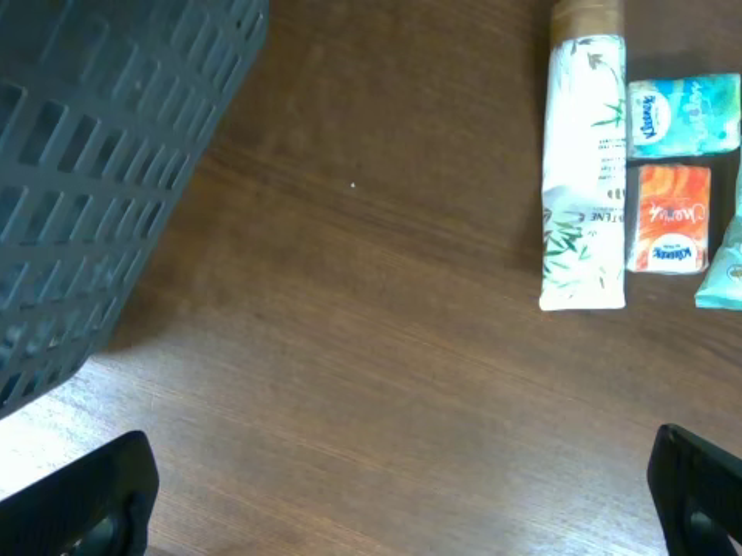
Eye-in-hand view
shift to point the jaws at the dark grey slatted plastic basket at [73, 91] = 5in to the left; 2in up.
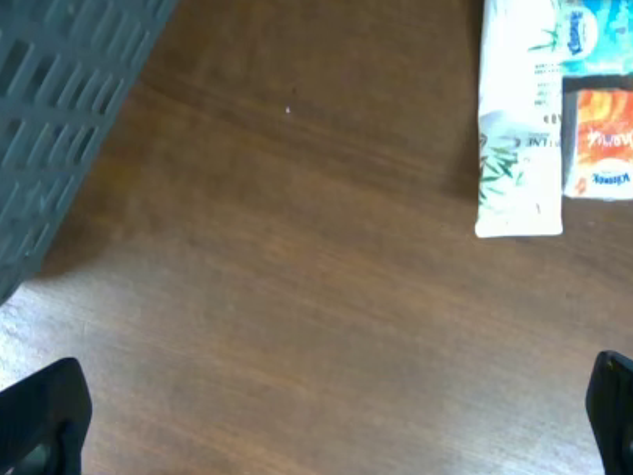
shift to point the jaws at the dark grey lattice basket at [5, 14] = 5in to the left; 2in up.
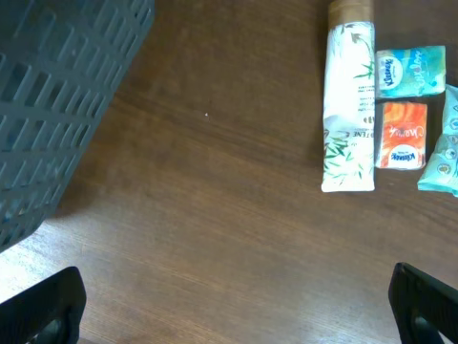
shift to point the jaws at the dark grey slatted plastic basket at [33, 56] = 5in to the left; 2in up.
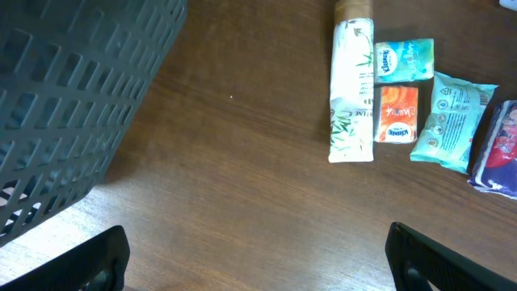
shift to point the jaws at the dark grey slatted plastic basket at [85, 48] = 5in to the left; 2in up.
